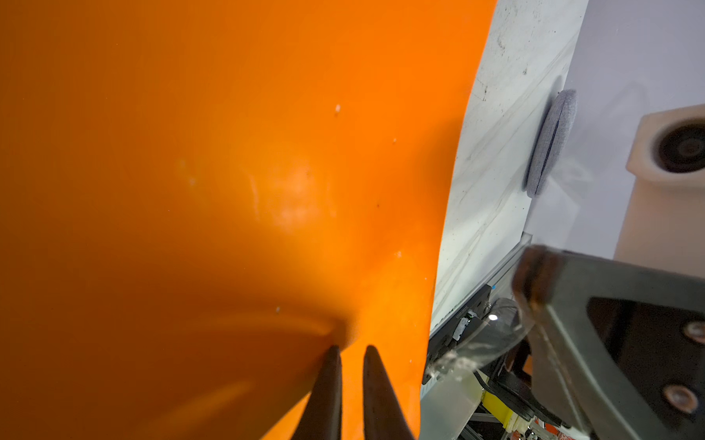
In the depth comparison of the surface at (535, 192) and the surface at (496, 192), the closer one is the surface at (496, 192).
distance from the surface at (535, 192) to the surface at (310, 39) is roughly 492mm
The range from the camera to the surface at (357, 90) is 60mm.
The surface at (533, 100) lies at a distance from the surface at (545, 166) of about 109mm.
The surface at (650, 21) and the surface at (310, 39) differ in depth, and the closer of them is the surface at (310, 39).
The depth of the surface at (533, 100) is 355mm.
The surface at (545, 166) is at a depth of 412mm.
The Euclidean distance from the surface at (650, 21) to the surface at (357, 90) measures 572mm.
